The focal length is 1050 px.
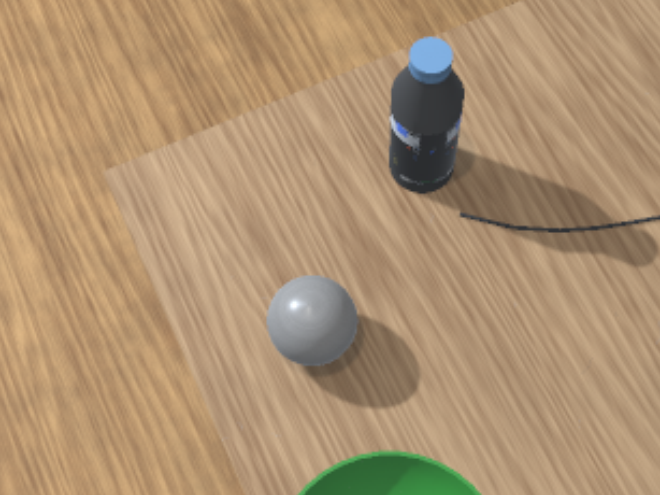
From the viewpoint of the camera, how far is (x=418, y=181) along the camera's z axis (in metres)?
0.837

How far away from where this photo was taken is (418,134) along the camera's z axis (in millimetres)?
771

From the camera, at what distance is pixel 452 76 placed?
0.745 m

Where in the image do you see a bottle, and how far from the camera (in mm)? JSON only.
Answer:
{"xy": [424, 117], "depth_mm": 752}

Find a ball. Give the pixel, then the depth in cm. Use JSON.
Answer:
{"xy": [312, 319], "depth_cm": 74.4}

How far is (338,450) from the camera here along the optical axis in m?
0.770

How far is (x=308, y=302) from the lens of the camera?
2.451 feet

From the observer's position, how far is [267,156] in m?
0.874

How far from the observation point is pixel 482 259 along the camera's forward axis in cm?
82.8

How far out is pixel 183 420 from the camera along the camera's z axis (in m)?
1.535
